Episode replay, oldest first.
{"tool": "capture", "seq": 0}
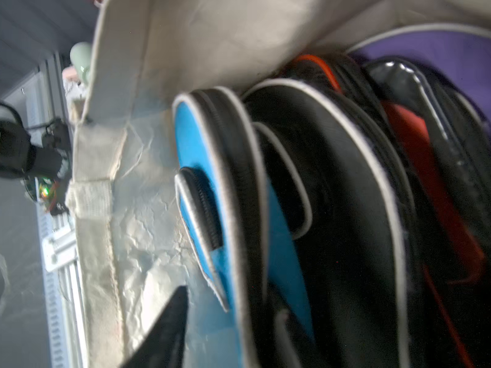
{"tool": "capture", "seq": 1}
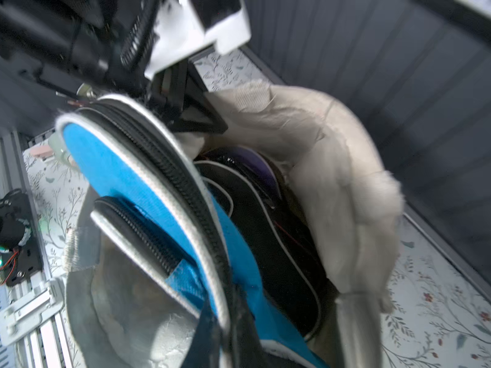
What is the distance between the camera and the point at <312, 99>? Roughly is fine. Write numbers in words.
Eight inches.
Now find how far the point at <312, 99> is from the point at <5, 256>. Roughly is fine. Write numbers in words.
Twenty-six inches.
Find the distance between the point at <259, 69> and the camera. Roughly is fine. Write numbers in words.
Twenty-five inches.
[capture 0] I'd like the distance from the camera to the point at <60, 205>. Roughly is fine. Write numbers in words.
Sixteen inches.
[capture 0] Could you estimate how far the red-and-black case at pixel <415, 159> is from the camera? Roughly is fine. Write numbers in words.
Five inches.
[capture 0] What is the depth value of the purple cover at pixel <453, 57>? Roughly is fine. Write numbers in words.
Four inches.
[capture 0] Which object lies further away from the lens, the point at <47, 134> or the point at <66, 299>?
The point at <47, 134>.
